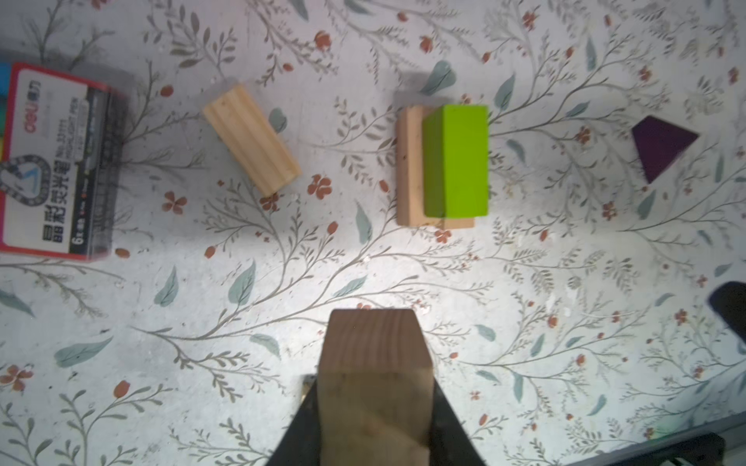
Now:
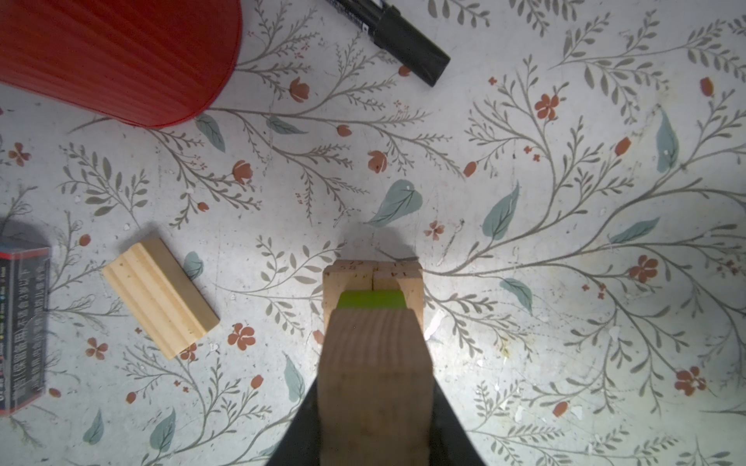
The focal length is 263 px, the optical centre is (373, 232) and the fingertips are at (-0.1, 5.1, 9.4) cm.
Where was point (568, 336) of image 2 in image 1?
[545, 182]
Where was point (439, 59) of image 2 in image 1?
out of view
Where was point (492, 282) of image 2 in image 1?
[501, 142]
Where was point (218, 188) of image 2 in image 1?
[302, 52]
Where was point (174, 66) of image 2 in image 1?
out of view
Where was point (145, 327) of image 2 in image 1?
[243, 166]
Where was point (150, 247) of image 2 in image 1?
[246, 93]
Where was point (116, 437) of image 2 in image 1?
[192, 295]
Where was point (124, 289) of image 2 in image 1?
[224, 128]
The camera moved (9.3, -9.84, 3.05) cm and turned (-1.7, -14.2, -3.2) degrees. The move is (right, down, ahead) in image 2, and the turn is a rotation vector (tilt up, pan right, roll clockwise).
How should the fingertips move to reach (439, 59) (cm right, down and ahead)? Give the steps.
Match in image 1: out of view, so can't triangulate
Estimated depth ≈ 13.0 cm
Right of the camera ≈ 3.3 cm
Down from the camera ≈ -8.0 cm
Offset = (right, down, depth) - fingertips = (3.3, -8.0, 13.0) - (-0.1, 5.1, 9.4) = (3.4, -13.1, 3.6) cm
Would closing now pinch that exact spot? no
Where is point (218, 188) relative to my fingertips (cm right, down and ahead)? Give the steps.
Match in image 1: (302, 52)
Lens distortion: small
With the camera's turn undone = (302, 52) rotated by (1.7, 14.2, 3.2) degrees = (378, 44)
Disparity in x = 378 - 218 = 160 px
Pixels from centre = 378 - 373 = 5 px
Depth = (focal length × move right - pixels from centre × move ahead) / disparity = (263 × 9.3 - 5 × 3.05) / 160 = (2445.9 - 15.25) / 160 = 2430.65 / 160 = 15.2 cm
Right of the camera = (x - centre x) × depth / focal length = (218 - 373) × 15.2 / 263 = -9.0 cm
Down from the camera = (y - centre y) × depth / focal length = (188 - 232) × 15.2 / 263 = -2.5 cm
Offset = (right, down, depth) - fingertips = (-9.0, -2.5, 15.2) - (-0.1, 5.1, 9.4) = (-8.9, -7.6, 5.8) cm
Would closing now pinch that exact spot? no
